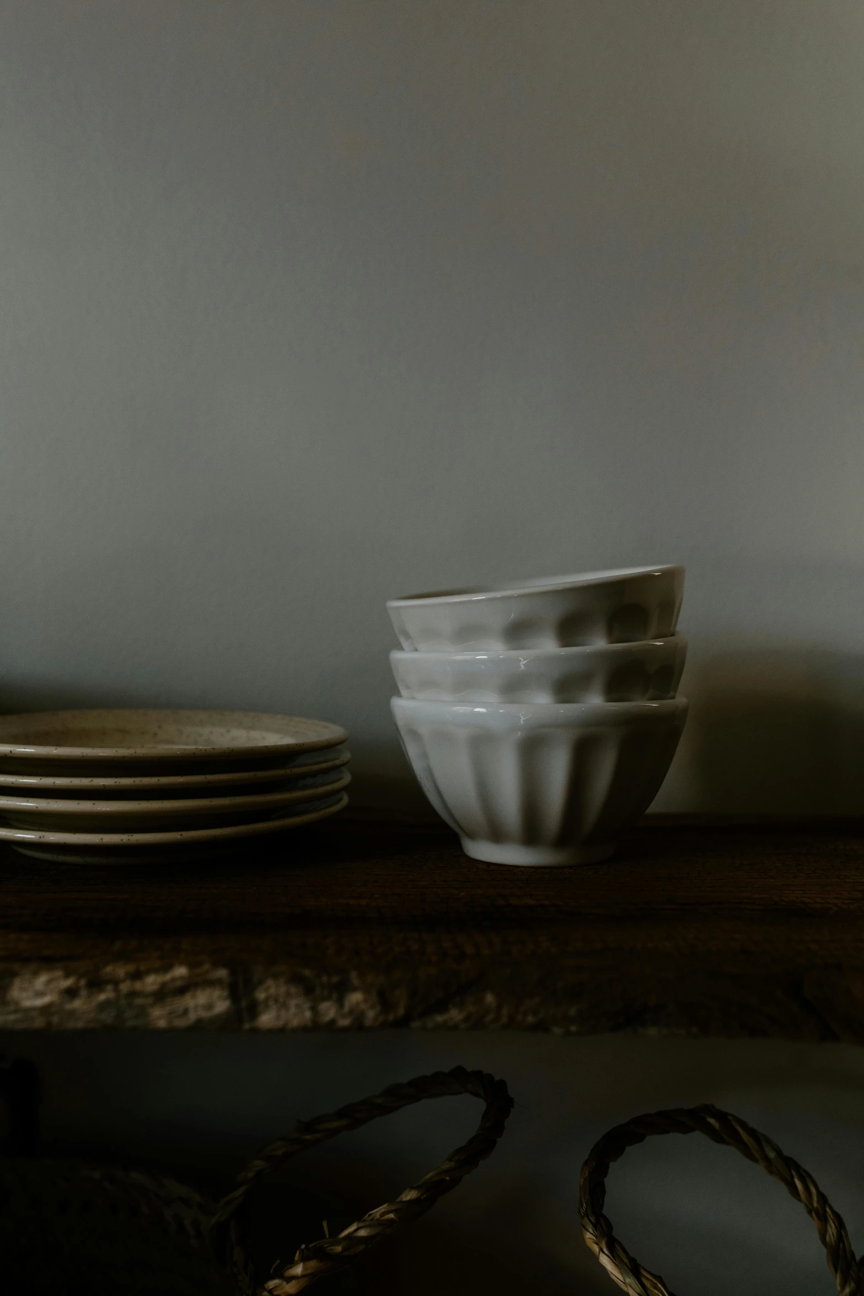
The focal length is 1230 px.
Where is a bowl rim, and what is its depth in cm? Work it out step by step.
Location: (548, 709)
Edge pixels: (390, 704), (683, 709)
Size in the image = √((683 - 390)² + (709 - 704)²) = 293 px
True size ≈ 13.6 cm
Distance = focal length × true size / size in the image = 1230 × 13.6 / 293 = 57.1 cm
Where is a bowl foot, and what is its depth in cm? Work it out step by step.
Location: (536, 853)
Edge pixels: (462, 849), (610, 854)
Size in the image = √((610 - 462)² + (854 - 849)²) = 148 px
True size ≈ 7.3 cm
Distance = focal length × true size / size in the image = 1230 × 7.3 / 148 = 60.7 cm
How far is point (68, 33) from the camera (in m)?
0.747
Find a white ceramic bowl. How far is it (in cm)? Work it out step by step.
Location: (539, 772)
Edge pixels: (414, 772), (666, 770)
Size in the image = √((666 - 414)² + (772 - 770)²) = 252 px
True size ≈ 12.0 cm
Distance = focal length × true size / size in the image = 1230 × 12.0 / 252 = 58.6 cm
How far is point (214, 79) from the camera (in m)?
0.748
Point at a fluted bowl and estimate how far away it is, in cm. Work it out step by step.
Location: (546, 674)
Edge pixels: (395, 676), (683, 669)
Size in the image = √((683 - 395)² + (676 - 669)²) = 288 px
True size ≈ 13.5 cm
Distance = focal length × true size / size in the image = 1230 × 13.5 / 288 = 57.7 cm
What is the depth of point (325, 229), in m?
0.750
